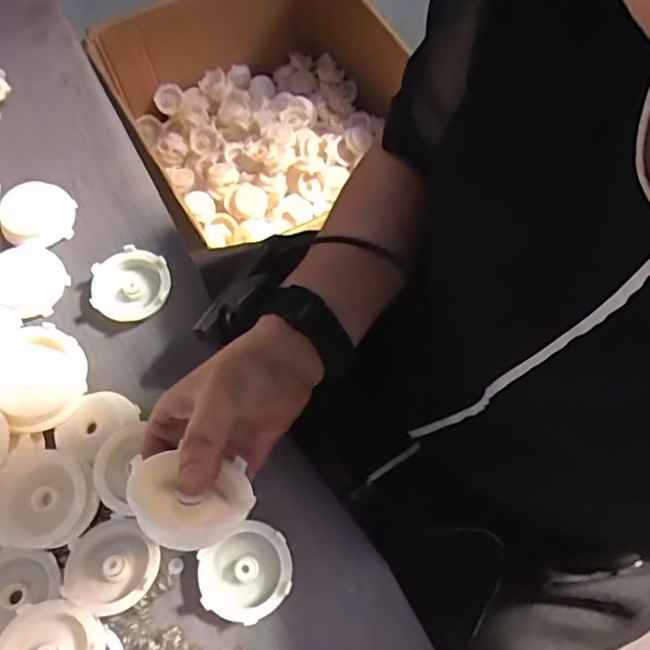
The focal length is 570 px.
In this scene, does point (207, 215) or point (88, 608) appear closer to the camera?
point (88, 608)

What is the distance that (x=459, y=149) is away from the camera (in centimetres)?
33.3

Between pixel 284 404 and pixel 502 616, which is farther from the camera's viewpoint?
pixel 502 616

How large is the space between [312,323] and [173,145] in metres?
0.843

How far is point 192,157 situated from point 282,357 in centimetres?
83.9

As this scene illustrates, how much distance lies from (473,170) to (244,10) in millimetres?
863

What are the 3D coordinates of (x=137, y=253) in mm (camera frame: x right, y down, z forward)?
(-137, -52, 416)

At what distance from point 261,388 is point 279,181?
0.704m

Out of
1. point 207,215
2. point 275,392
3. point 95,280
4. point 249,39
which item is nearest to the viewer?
point 275,392

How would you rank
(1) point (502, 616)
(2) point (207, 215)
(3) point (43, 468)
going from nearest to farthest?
1. (3) point (43, 468)
2. (1) point (502, 616)
3. (2) point (207, 215)

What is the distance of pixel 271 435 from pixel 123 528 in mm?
120

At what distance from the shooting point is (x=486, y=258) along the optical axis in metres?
0.365

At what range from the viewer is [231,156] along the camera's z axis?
3.195 ft

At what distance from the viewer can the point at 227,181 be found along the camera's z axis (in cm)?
94.9

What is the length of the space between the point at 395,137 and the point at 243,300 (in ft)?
0.519

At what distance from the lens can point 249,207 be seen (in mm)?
926

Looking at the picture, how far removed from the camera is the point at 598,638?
446mm

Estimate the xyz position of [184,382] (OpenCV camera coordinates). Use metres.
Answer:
(-0.075, 0.031, 0.306)

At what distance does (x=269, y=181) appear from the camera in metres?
0.945

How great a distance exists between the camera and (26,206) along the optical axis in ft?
1.387

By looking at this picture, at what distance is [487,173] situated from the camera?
34.1 centimetres

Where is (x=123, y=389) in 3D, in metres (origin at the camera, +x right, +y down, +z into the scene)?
(-0.139, 0.044, 0.393)
